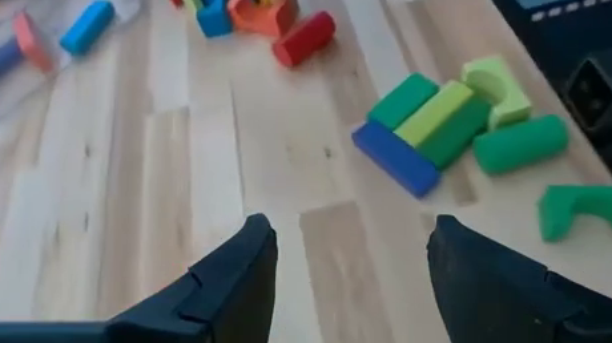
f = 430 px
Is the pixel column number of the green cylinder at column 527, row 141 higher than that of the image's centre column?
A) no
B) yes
B)
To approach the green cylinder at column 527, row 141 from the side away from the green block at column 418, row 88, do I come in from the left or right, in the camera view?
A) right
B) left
A)
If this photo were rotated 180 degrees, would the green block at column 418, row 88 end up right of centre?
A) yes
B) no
B)
